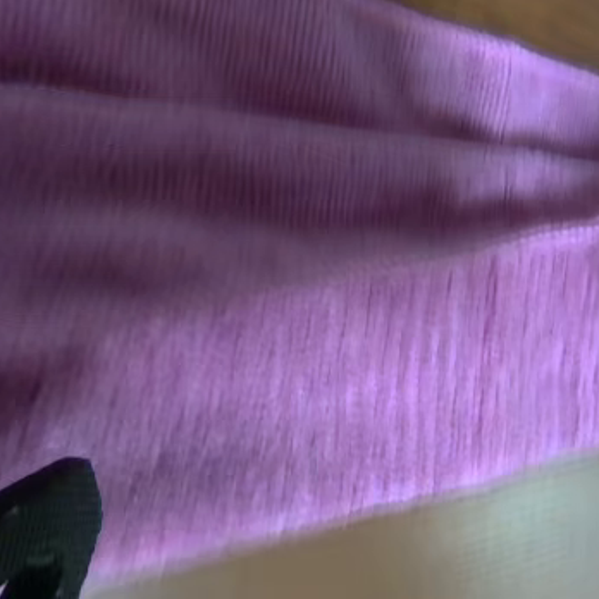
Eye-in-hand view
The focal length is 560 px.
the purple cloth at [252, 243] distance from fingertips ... 0.07 metres
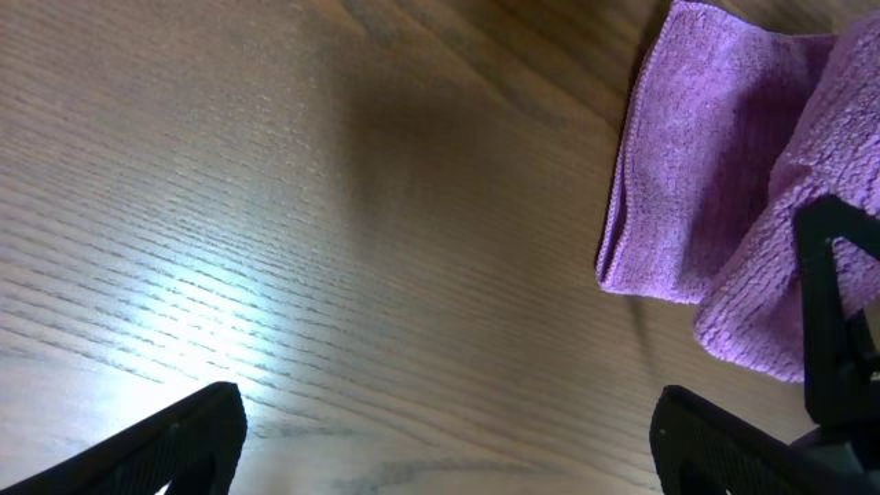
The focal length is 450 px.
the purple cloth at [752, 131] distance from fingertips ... 0.25 metres
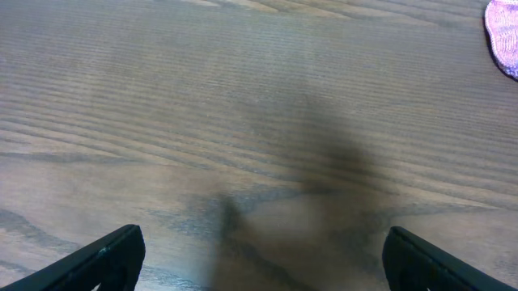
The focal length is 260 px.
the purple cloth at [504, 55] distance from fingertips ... 0.28 metres
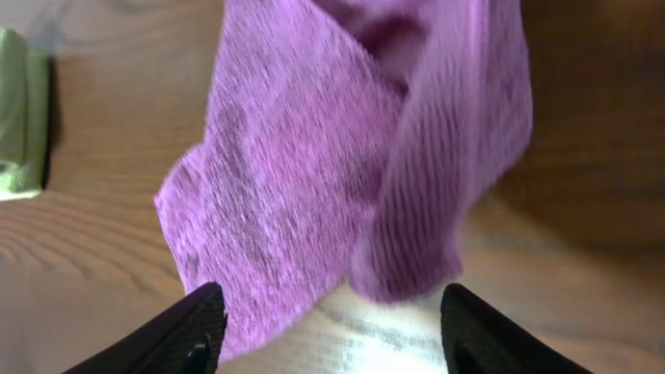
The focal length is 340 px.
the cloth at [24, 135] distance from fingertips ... 0.38 metres
